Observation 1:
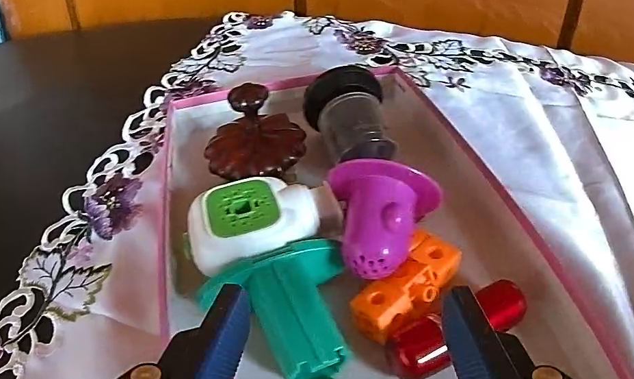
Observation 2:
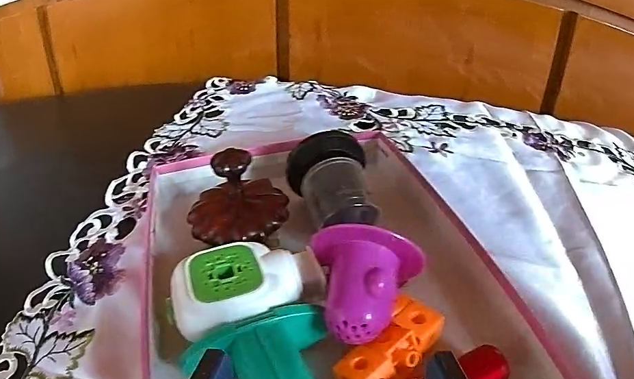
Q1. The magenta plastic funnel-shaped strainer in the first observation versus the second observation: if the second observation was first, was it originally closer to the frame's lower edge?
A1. Yes.

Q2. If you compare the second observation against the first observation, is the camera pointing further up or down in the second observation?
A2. Up.

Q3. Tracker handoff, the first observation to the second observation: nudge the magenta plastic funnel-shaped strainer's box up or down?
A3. Down.

